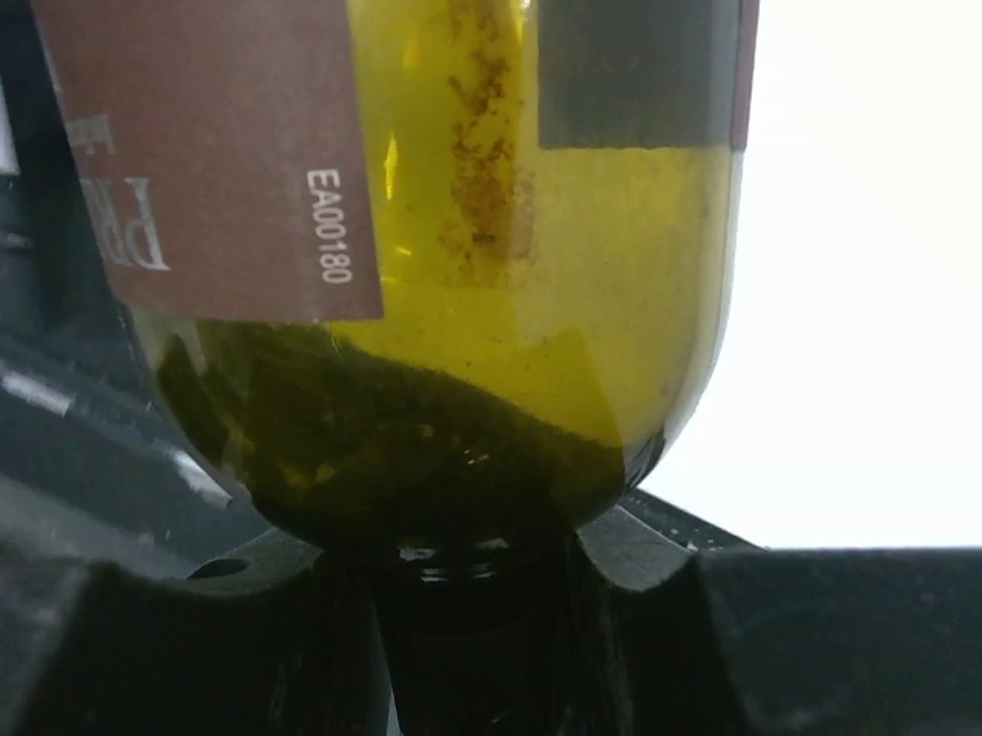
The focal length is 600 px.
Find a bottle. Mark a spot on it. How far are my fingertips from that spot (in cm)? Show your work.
Where the fingertips would meet: at (470, 451), depth ≈ 14.9 cm
Bottle: at (415, 238), depth ≈ 5.9 cm
Forward = object depth - fingertip depth = 5.9 - 14.9 = -9.0 cm
Right of the fingertips ≈ -0.2 cm
Down from the fingertips ≈ -3.3 cm
Distance = √(forward² + right² + down²) = √((-9.0)² + (-0.2)² + (-3.3)²) = 9.6 cm
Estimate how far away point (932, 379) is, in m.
0.278
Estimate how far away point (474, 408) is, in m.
0.067
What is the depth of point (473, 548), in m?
0.078
